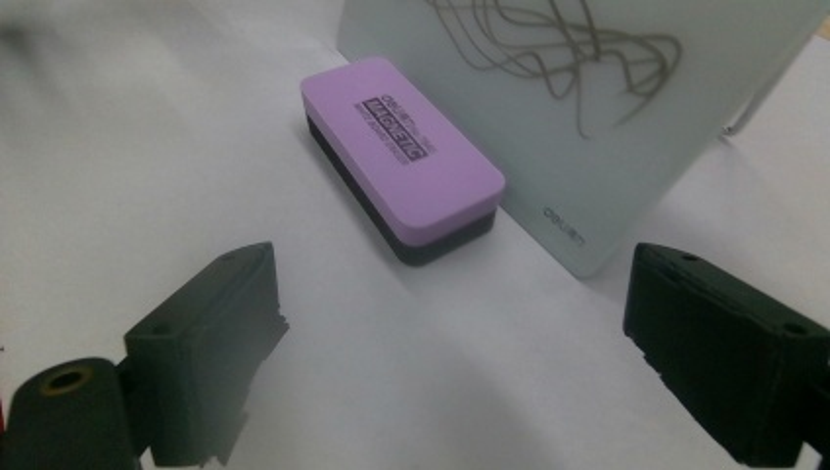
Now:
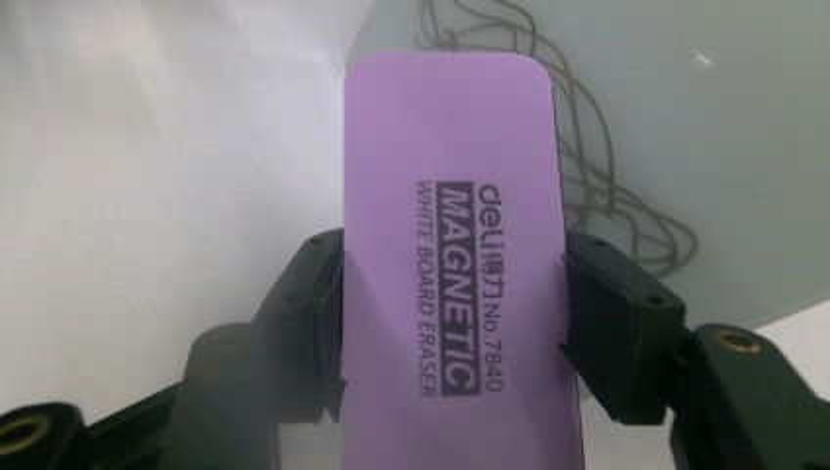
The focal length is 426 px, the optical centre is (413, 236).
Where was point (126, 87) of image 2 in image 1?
[150, 96]
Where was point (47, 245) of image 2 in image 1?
[109, 224]
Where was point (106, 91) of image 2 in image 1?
[135, 102]
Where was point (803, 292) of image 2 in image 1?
[782, 39]
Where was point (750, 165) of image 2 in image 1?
out of view
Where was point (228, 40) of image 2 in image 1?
[230, 46]
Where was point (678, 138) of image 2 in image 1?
out of view
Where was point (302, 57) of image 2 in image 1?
[297, 47]
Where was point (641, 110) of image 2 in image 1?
out of view
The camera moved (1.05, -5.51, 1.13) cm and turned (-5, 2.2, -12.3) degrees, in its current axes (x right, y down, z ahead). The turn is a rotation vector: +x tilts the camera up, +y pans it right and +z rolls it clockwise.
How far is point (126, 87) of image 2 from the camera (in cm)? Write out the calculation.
Same point in image 1: (150, 96)
Lens distortion: small
Without the rotation = (150, 96) rotated by (5, -2.2, 12.3) degrees = (159, -9)
Parallax in y = -9 - 87 = -96 px
Pixels from centre = -9 - 236 = -245 px
Depth = (focal length * move down - pixels from centre * move ahead) / parallax = (426 * (-5.51) - (-245) * 1.13) / (-96) = (-2347.26 - (-276.85)) / (-96) = -2070.41 / (-96) = 21.6 cm
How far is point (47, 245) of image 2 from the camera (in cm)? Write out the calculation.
Same point in image 1: (109, 224)
Lens distortion: small
Without the rotation = (109, 224) rotated by (5, -2.2, 12.3) degrees = (94, 117)
Parallax in y = 117 - 245 = -128 px
Pixels from centre = 117 - 236 = -119 px
Depth = (focal length * move down - pixels from centre * move ahead) / parallax = (426 * (-5.51) - (-119) * 1.13) / (-128) = (-2347.26 - (-134.47)) / (-128) = -2212.79 / (-128) = 17.3 cm
